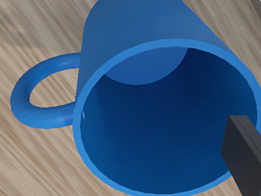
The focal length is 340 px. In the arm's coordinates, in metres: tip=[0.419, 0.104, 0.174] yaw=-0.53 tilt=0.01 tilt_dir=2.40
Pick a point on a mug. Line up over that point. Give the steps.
Mug: pixel (148, 95)
Where the gripper would land: (79, 16)
Offset right in the picture ≈ 0.046 m
Offset up in the picture ≈ -0.047 m
Picture right, in the arm's axes = (cos(yaw), sin(yaw)) = (cos(-0.53), sin(-0.53)) = (0.863, -0.506)
Picture up, in the arm's axes = (-sin(yaw), cos(yaw)) = (0.506, 0.863)
Move = offset right × picture right + offset up × picture up = 0.046 × (0.863, -0.506) + (-0.047) × (0.506, 0.863) = (0.016, -0.064) m
New position = tip + move = (0.419, 0.104) + (0.016, -0.064) = (0.435, 0.040) m
Length of the move = √(0.016² + (-0.064)²) = 0.066 m
Lined up before the move (within 0.02 m)? 0.066 ≥ 0.02, so no
